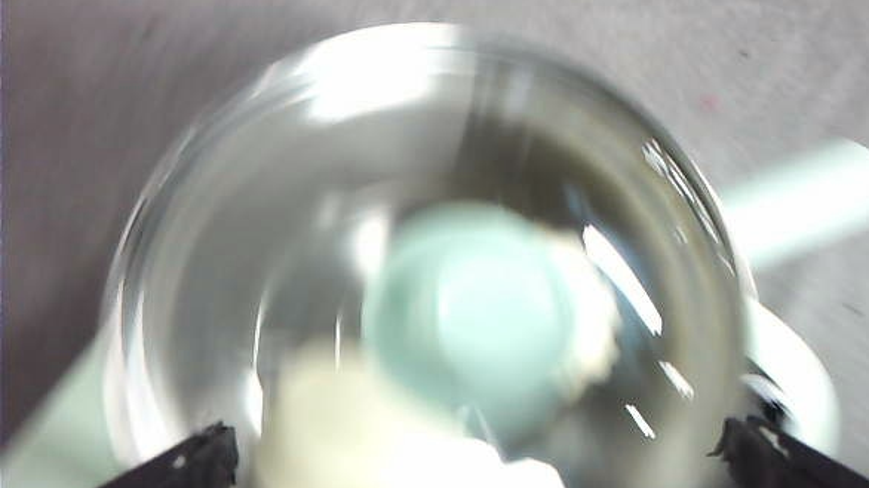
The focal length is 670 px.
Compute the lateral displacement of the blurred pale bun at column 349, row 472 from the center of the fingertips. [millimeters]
39 mm left
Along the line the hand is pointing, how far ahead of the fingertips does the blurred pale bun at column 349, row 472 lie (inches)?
2.0 in
